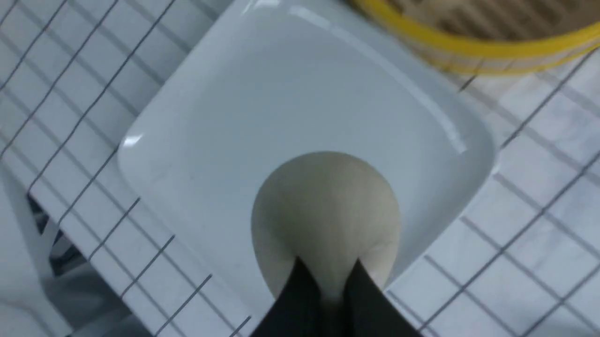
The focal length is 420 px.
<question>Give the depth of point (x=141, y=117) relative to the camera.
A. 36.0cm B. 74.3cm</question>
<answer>A.</answer>
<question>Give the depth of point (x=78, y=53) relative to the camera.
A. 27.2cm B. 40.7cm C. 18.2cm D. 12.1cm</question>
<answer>B.</answer>
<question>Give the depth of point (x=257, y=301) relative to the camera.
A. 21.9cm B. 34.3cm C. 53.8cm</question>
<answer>B.</answer>
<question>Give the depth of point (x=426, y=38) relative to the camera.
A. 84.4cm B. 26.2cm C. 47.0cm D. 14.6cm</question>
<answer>B.</answer>
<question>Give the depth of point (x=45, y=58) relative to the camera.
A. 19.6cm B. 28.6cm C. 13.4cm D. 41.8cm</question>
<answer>D.</answer>
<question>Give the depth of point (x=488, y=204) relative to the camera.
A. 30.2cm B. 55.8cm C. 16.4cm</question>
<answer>A.</answer>
